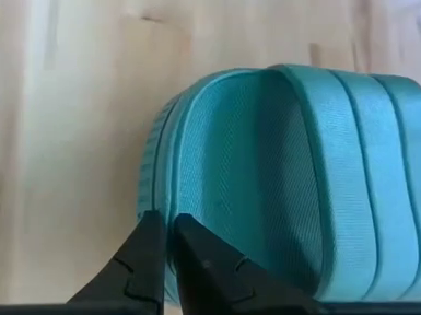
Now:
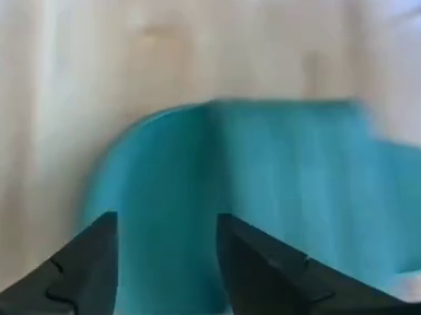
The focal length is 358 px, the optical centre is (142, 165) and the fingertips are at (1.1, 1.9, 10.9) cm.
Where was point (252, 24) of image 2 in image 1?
[254, 15]
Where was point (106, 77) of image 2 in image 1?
[98, 67]
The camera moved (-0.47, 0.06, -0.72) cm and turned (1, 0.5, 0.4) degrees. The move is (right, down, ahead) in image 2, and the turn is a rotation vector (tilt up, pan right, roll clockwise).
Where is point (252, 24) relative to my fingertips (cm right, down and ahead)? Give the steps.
Match in image 1: (254, 15)
Lens distortion: small
Corrected for the turn = (254, 15) rotated by (-1, -0.5, -0.4) degrees = (249, 22)
Shift in x = 249 − 252 = -3 px, too small to triangulate
Depth by eye ≈ 22.3 cm
Right of the camera = (x − centre x) × depth ÷ focal length = (252 − 142) × 22.3 ÷ 358 = 6.9 cm
Down from the camera = (y − centre y) × depth ÷ focal length = (24 − 165) × 22.3 ÷ 358 = -8.8 cm
From the fingertips = (right, down, depth) − fingertips = (6.9, -8.8, 22.3) − (1.1, 1.9, 10.9) = (5.8, -10.7, 11.4) cm
Is that point where the fingertips would close? no
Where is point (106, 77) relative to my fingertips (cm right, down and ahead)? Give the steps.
Match in image 1: (98, 67)
Lens distortion: small
Corrected for the turn = (98, 67) rotated by (-1, -0.5, -0.4) degrees = (94, 74)
Shift in x = 94 − 106 = -12 px
Pixels from centre = 94 − 142 = -48 px
Depth = (focal length × move right − pixels from centre × move ahead) ÷ shift = (358 × (-0.47) − (-48) × (-0.72)) ÷ (-12) = (-168.26 − 34.56) ÷ (-12) = -202.82 ÷ (-12) = 16.9 cm
Right of the camera = (x − centre x) × depth ÷ focal length = (106 − 142) × 16.9 ÷ 358 = -1.7 cm
Down from the camera = (y − centre y) × depth ÷ focal length = (77 − 165) × 16.9 ÷ 358 = -4.2 cm
From the fingertips = (right, down, depth) − fingertips = (-1.7, -4.2, 16.9) − (1.1, 1.9, 10.9) = (-2.8, -6.1, 6.0) cm
Is that point where the fingertips would close? no
